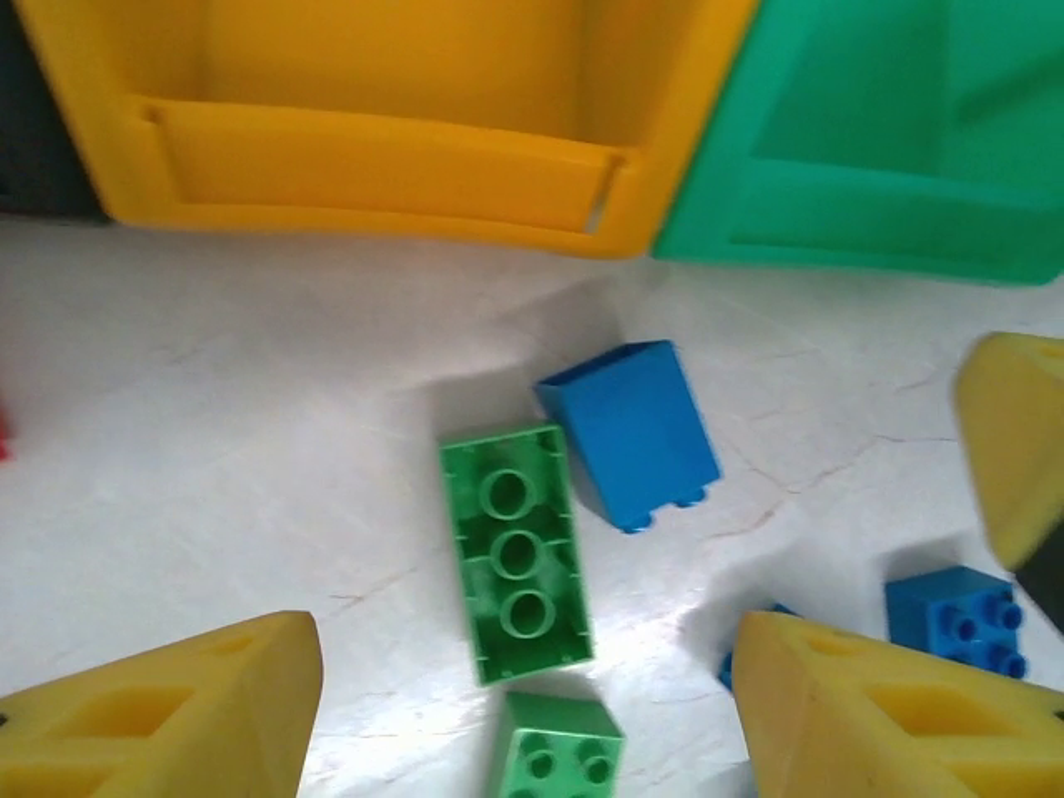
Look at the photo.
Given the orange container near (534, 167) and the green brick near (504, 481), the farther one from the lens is the green brick.
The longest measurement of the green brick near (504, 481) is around 0.062m.
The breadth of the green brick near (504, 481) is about 0.032m.
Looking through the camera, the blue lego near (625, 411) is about 0.161m away.
